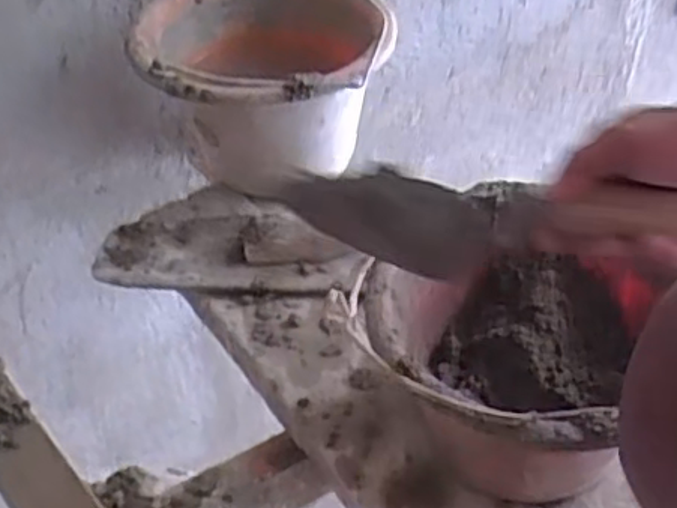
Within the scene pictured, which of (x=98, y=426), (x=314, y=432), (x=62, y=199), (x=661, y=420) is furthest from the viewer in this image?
(x=98, y=426)

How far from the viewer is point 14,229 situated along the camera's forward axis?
1043mm

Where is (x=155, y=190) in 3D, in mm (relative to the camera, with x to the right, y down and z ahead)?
(-221, -78, 1111)

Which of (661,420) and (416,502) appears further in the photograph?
(416,502)

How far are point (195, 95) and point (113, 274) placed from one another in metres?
0.193

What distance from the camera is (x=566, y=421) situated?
510 mm

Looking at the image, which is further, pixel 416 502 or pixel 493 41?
pixel 493 41

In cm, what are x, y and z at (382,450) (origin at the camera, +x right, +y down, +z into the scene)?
(3.7, 16.1, 69.7)

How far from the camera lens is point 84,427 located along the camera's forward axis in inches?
50.98

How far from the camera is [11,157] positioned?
0.993 m

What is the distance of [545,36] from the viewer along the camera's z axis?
1395mm

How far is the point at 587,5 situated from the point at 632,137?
3.494ft

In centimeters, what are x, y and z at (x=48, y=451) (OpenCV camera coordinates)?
(-23.3, 16.3, 74.1)

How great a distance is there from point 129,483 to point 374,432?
211 mm

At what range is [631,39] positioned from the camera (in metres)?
1.596

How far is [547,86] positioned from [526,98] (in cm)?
5.0

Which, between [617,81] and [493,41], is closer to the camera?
[493,41]

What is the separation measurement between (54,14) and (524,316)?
573mm

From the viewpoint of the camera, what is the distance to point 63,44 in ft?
3.091

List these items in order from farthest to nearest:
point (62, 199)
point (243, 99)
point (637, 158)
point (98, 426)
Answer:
point (98, 426) → point (62, 199) → point (243, 99) → point (637, 158)

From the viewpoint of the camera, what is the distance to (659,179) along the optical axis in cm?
47.3

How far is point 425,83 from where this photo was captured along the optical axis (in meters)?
1.288

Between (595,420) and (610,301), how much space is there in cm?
20.2
